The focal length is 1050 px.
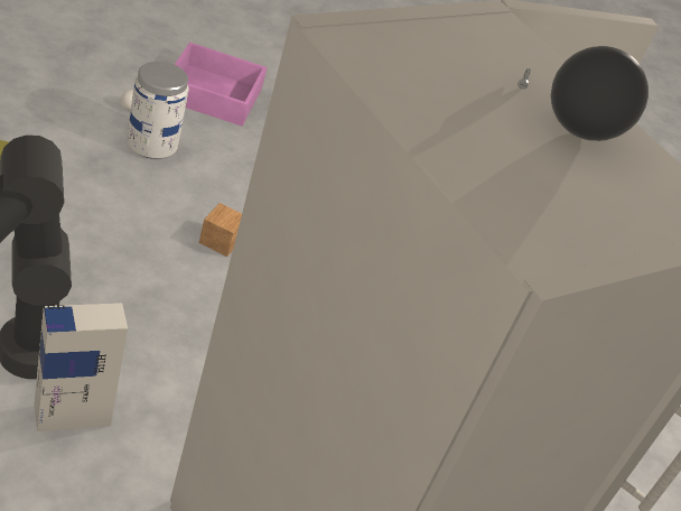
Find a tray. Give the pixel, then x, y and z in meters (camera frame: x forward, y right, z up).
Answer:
(221, 83), at (1.883, -0.215, 0.310)

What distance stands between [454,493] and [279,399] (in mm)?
217

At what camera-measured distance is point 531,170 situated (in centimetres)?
72.4

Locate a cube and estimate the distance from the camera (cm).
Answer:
(221,229), 152.1 cm

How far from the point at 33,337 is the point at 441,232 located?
732mm

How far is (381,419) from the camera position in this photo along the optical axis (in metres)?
0.79

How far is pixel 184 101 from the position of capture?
1.63m

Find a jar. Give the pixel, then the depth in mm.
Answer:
[157,110], 1609 mm

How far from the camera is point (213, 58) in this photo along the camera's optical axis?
6.183ft

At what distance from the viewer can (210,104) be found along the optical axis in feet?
5.88

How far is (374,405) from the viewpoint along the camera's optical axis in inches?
31.15

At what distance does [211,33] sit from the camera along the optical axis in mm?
2010

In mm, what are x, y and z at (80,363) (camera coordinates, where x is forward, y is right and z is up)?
(1172, -294, -122)

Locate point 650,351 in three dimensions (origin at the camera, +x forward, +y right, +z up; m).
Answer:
(0.757, 0.219, -0.068)

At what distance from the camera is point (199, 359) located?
138.5cm

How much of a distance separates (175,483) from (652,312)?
0.66 m
